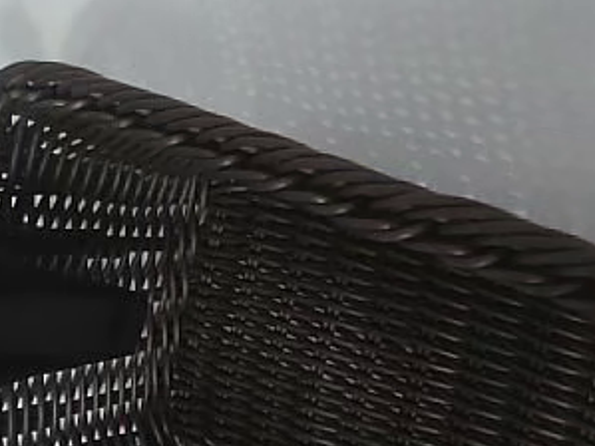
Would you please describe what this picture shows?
A close-up of a dark brown woven object with a thick braided rim, seen against a blurry pale grey background.
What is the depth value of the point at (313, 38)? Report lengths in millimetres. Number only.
374
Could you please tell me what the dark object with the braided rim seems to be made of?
Woven wicker or rattan-like strands
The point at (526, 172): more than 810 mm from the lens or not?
No
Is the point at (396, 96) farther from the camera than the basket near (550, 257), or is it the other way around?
point at (396, 96)
